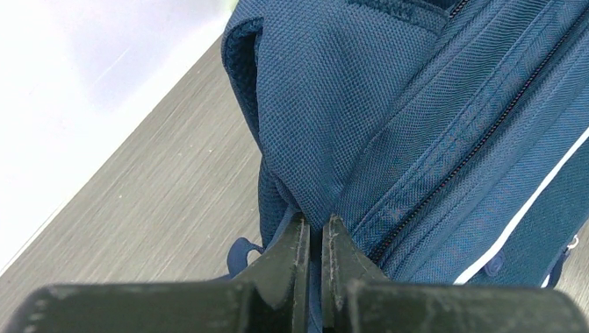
Which is nearer to us in this shot, the point at column 489, row 81 or the point at column 237, row 228? Answer in a sentence.
Of the two, the point at column 489, row 81 and the point at column 237, row 228, the one nearest the camera is the point at column 489, row 81.
Camera-to-point at column 206, row 6 range? I need it in inches. Answer in a sentence.
From the lens, the point at column 206, row 6 is about 26.8 inches away.
Give me the direct distance from the point at column 33, row 89 to the point at column 489, row 81. I need it in inches. Answer in a sentence.
The Euclidean distance from the point at column 33, row 89 to the point at column 489, row 81 measures 22.7 inches.
Checking: how far is the point at column 463, row 125 from my camera right now? I need it in inches. Answer in a sentence.
From the viewpoint of this photo, the point at column 463, row 125 is 5.8 inches away.
Please estimate how far the point at column 463, row 125 lies from the point at column 206, row 6. I need it in inches. Answer in a sentence.
In the real scene, the point at column 463, row 125 and the point at column 206, row 6 are separated by 24.9 inches, point to point.
Given the point at column 33, row 89 and the point at column 531, row 64, return the one farther from the camera. Answer in a sentence.
When the point at column 33, row 89 and the point at column 531, row 64 are compared by camera distance, the farther is the point at column 33, row 89.
Find the distance between the point at column 375, row 136 and the camera. I need it in inches. Answer in a sentence.
Looking through the camera, the point at column 375, row 136 is about 5.1 inches away.
The point at column 531, row 64 from the point at column 375, row 136, distance? I need it in inches. Answer in a sentence.
The straight-line distance between the point at column 531, row 64 and the point at column 375, row 136 is 3.2 inches.
